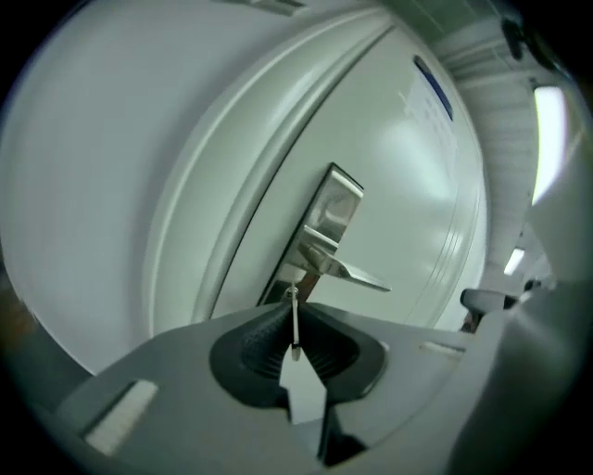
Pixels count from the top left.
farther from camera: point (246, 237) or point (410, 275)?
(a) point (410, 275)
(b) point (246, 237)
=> (a) point (410, 275)
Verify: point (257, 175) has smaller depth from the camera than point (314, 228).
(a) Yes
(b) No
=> (a) Yes
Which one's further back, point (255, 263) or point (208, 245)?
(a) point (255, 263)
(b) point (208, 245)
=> (a) point (255, 263)
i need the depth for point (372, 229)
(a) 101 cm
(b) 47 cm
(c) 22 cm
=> (c) 22 cm
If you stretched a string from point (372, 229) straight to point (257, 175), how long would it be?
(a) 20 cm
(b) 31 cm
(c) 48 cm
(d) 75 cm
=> (a) 20 cm
